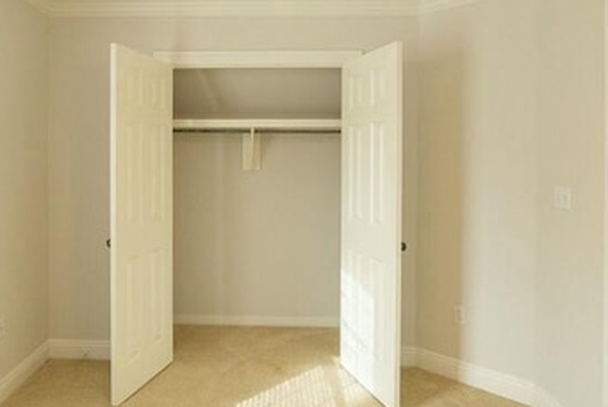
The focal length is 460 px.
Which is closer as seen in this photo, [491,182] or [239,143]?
[491,182]

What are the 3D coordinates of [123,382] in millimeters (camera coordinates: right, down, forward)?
(-1008, 978, 2515)

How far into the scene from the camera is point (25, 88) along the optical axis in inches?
101

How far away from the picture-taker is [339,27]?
3.03 meters

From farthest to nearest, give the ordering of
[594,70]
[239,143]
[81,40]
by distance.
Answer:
[239,143], [81,40], [594,70]

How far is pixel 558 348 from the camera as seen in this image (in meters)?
2.63

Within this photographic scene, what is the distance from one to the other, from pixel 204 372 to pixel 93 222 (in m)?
1.22

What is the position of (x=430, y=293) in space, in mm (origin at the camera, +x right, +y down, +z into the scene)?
(768, 555, 3154)

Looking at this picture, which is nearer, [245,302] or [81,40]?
[81,40]

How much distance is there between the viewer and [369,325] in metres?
2.84

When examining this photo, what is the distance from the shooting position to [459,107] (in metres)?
2.93

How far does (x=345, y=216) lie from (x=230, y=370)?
1210mm

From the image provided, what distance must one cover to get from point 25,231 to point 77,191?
17.0 inches

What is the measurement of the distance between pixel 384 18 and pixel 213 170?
1.63 meters

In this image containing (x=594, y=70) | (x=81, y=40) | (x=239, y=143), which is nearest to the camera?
(x=594, y=70)

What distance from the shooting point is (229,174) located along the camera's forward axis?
3.54 m

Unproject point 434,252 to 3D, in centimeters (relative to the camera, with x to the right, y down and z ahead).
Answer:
(78, 29, 310)

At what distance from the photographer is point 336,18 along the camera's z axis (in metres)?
3.02

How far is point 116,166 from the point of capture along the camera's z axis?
2.37m

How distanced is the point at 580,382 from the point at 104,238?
2.76 m

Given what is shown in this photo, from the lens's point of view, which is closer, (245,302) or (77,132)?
(77,132)

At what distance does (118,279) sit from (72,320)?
884 millimetres

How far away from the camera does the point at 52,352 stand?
3.00 metres
